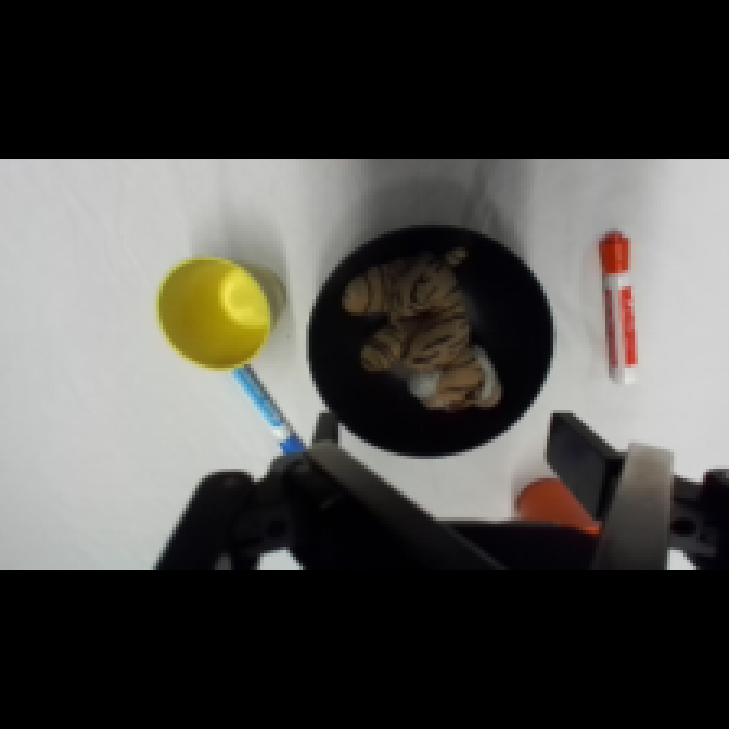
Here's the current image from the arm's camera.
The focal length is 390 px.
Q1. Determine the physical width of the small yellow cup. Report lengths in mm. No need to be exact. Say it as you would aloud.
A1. Ninety-four millimetres

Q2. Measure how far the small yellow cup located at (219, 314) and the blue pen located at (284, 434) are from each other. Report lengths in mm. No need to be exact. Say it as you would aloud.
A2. One hundred twenty-three millimetres

